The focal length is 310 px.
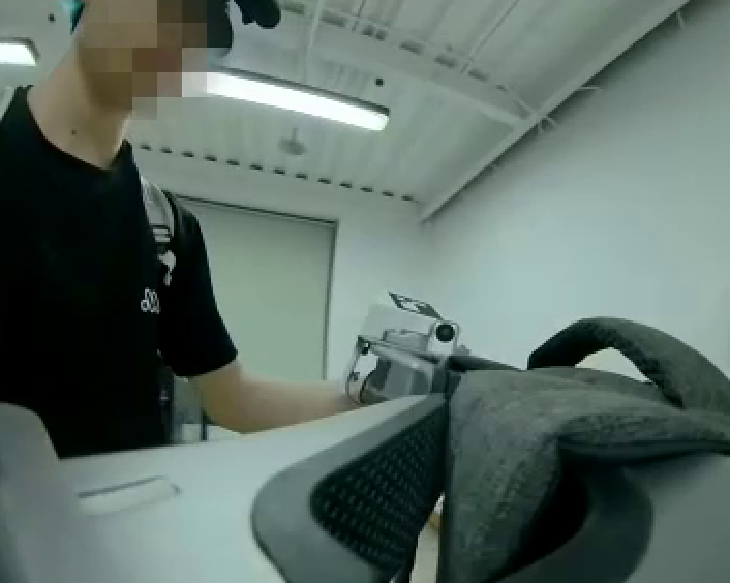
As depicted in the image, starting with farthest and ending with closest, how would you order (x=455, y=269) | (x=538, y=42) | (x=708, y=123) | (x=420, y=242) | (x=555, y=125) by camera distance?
(x=420, y=242), (x=455, y=269), (x=555, y=125), (x=538, y=42), (x=708, y=123)

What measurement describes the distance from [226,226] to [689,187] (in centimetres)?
402.6

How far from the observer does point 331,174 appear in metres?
3.41

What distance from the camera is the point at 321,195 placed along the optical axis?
3.62m

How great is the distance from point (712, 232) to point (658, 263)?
12.09 inches

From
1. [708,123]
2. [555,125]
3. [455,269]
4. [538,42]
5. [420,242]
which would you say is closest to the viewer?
[708,123]

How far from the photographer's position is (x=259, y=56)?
190.5 centimetres

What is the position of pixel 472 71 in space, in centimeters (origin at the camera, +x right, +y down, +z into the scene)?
(65.6, -151.3, 172.0)

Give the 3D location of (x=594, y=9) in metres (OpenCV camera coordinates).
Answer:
(1.147, -1.557, 0.958)

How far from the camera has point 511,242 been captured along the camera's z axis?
2.25m

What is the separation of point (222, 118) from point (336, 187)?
4.818 ft

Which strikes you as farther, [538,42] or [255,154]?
[255,154]

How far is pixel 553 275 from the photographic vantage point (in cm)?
178.1

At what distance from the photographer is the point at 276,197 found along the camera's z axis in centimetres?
352.7

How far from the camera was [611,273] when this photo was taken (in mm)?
1337

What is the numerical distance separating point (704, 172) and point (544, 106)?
1.21 m

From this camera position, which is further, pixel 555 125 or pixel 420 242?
pixel 420 242

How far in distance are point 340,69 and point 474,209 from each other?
1.76 meters

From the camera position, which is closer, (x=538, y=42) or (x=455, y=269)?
(x=538, y=42)

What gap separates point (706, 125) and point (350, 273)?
131.91 inches

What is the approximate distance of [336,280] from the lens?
3.53 m

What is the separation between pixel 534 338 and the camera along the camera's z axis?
1.92 meters

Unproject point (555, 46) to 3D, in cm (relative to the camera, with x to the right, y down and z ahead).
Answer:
(107.2, -150.8, 129.3)
